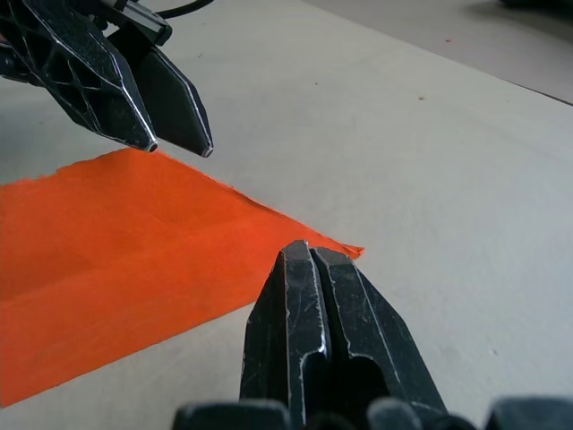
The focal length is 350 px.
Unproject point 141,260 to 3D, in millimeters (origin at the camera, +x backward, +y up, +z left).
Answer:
(-144, -20, 59)

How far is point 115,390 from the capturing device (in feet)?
0.386

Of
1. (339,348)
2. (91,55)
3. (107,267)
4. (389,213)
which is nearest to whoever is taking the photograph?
(339,348)

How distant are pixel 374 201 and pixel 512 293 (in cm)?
7.4

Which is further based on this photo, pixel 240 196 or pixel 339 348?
pixel 240 196

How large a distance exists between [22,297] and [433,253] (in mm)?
173

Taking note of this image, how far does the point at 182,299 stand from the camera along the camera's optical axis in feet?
0.439

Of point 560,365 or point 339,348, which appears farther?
point 560,365

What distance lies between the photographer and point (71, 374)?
118 millimetres

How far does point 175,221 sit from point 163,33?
0.099 meters

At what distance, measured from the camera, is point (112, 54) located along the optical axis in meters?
0.111

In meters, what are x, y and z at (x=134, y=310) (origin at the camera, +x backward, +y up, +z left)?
(-0.130, -0.036, 0.056)

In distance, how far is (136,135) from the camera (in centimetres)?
11.3

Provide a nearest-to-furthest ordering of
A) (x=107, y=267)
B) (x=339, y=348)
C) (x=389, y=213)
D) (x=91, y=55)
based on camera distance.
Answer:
1. (x=339, y=348)
2. (x=91, y=55)
3. (x=107, y=267)
4. (x=389, y=213)

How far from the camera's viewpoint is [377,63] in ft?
0.925

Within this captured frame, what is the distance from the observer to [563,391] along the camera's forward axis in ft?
0.393

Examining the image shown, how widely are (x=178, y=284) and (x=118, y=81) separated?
0.076 meters

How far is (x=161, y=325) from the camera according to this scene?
0.127 m

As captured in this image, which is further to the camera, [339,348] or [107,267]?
[107,267]

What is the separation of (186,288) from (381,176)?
0.120 meters

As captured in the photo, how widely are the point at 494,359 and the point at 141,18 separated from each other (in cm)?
21.1

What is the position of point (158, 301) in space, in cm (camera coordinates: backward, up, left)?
(-13.2, -3.4, 4.9)

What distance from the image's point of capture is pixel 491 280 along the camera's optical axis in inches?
5.89
